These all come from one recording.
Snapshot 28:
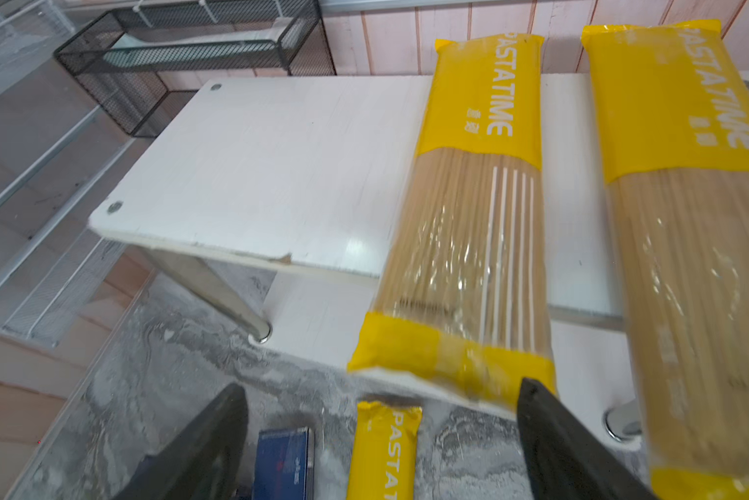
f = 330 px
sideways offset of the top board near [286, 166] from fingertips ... Left by 7cm
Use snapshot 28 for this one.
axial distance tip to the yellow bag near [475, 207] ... 10cm
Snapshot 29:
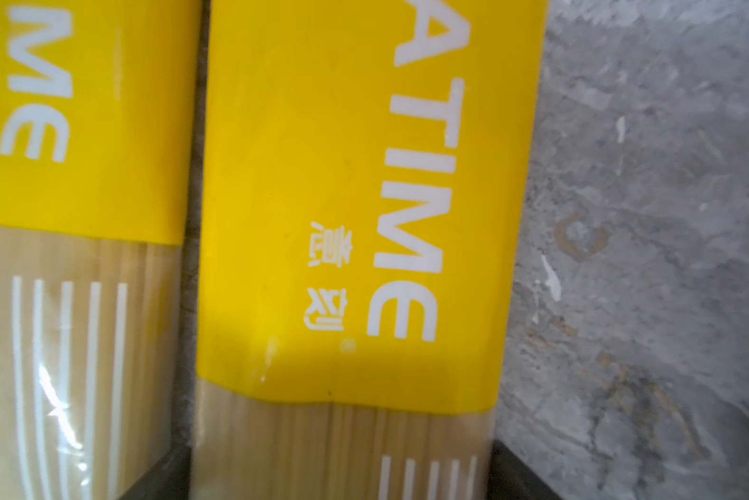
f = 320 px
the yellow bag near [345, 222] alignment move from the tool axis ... Right by 0cm; up by 7cm
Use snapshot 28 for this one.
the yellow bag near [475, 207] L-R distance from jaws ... Right by 6cm
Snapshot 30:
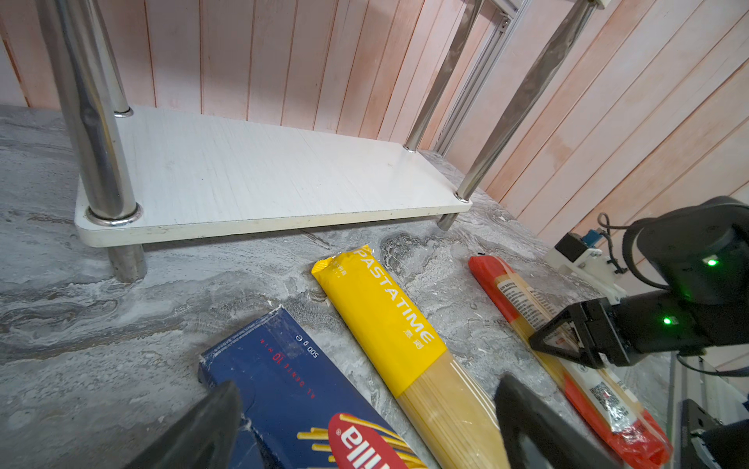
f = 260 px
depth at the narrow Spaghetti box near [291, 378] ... 19cm
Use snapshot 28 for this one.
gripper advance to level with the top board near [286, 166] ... 19cm
